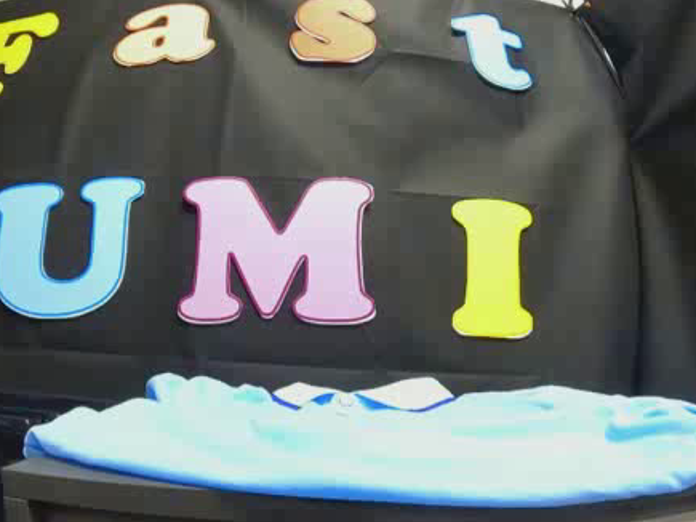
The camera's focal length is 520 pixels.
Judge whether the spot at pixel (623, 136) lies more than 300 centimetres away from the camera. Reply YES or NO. NO.
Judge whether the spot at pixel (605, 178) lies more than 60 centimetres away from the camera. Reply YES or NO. YES.
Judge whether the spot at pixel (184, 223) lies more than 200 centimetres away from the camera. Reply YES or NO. NO.
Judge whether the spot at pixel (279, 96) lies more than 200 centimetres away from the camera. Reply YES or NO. NO.
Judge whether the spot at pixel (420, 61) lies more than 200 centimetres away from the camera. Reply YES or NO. NO.
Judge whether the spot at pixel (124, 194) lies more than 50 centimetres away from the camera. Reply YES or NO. YES.
